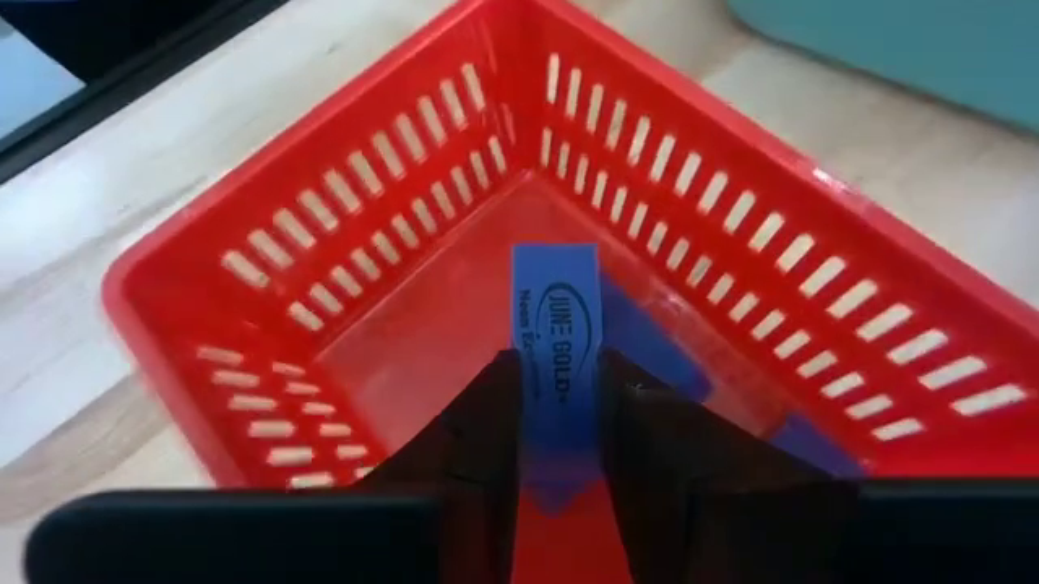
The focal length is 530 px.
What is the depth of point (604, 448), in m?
0.097
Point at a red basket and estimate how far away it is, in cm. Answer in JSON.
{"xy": [309, 300], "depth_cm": 13.7}
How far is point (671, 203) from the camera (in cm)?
12.9
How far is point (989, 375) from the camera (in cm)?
9.2
